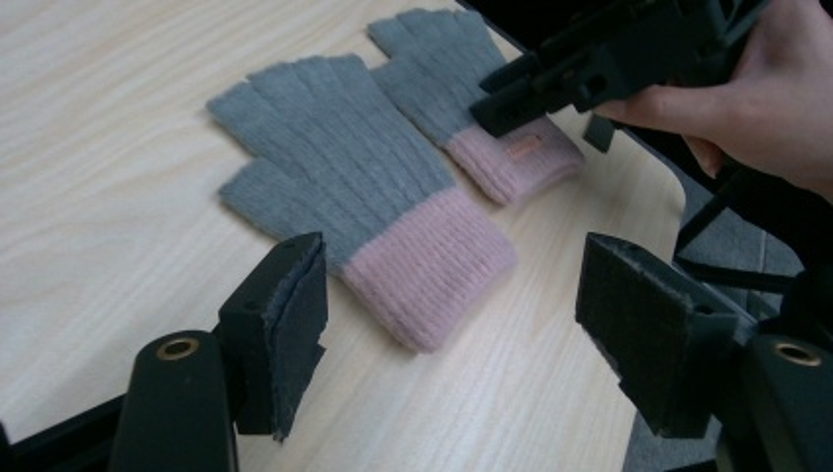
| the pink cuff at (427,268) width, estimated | 1.9 inches |
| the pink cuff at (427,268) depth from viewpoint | 7.5 inches |
